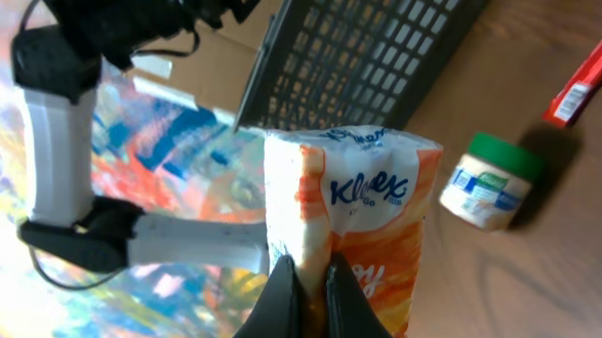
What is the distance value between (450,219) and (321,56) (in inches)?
11.67

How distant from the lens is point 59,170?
392mm

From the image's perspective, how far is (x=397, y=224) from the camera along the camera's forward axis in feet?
0.310

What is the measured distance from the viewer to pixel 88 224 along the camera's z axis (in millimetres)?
446

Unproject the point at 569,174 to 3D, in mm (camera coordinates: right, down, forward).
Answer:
(241, 5, 292)

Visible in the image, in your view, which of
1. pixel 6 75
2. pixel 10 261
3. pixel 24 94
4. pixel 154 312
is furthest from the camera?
pixel 154 312

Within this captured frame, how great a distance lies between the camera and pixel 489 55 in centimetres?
44.2

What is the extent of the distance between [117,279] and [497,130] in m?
1.441

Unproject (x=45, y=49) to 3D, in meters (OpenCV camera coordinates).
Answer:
(-0.246, -0.116, 0.320)

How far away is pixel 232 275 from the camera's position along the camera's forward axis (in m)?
1.392

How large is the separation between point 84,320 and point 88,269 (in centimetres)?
128.4

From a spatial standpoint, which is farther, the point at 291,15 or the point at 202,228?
the point at 202,228

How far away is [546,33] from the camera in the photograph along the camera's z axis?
0.365 metres

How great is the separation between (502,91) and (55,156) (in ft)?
1.751

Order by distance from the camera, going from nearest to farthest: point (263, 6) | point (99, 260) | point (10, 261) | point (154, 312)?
point (99, 260) → point (263, 6) → point (10, 261) → point (154, 312)

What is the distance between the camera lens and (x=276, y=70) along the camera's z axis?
0.503 m

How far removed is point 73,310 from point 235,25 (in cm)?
135.0

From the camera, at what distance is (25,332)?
4.687 ft

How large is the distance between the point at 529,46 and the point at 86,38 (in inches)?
19.11

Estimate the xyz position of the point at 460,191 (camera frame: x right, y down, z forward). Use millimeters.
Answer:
(155, 21, 320)

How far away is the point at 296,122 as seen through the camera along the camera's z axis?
0.571 meters

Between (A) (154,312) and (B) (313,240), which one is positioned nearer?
(B) (313,240)

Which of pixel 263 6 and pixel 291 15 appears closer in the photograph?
pixel 291 15
